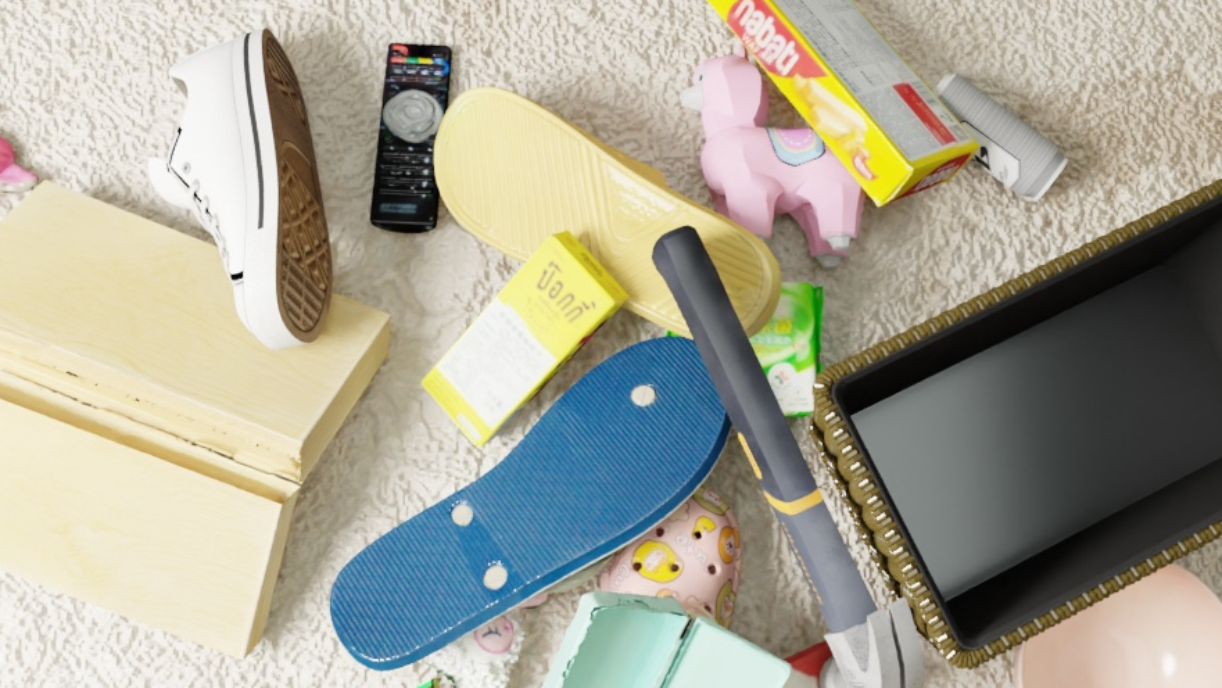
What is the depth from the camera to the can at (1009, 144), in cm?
91.8
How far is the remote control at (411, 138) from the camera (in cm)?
89.5
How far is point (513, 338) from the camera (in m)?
0.82
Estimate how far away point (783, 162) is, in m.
0.86
